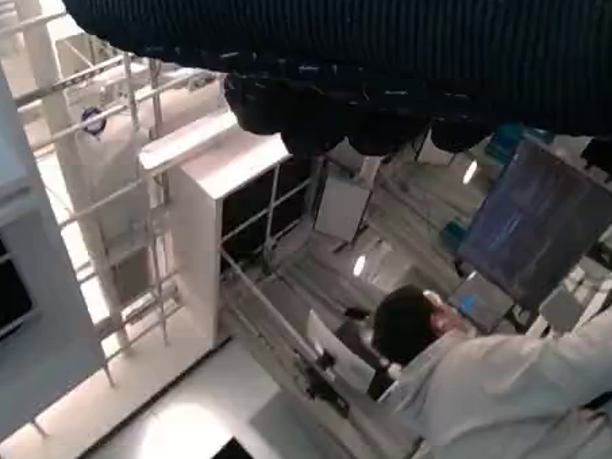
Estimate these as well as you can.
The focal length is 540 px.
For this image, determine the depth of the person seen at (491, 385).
1068 mm
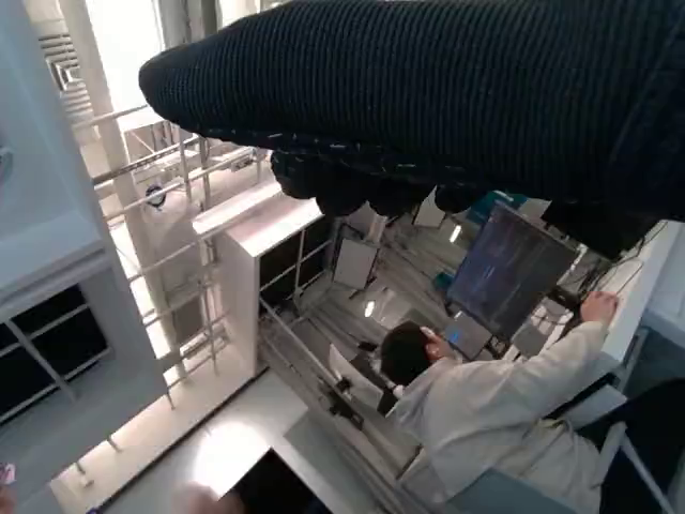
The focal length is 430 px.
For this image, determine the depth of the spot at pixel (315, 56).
68 mm
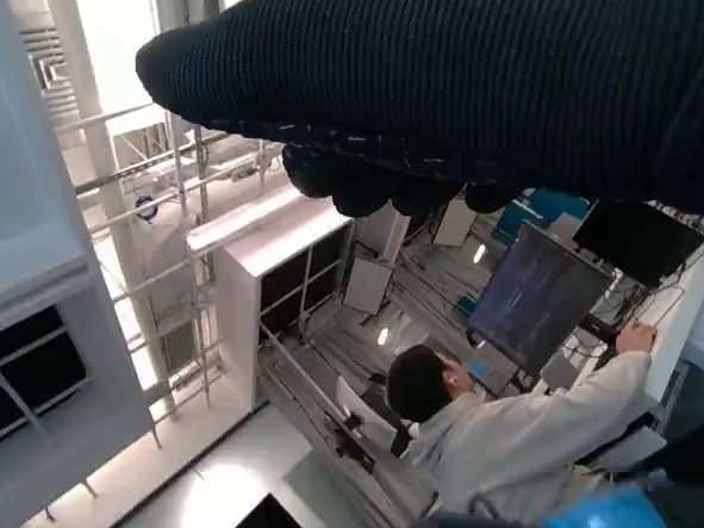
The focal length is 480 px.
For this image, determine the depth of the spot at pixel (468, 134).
65 mm
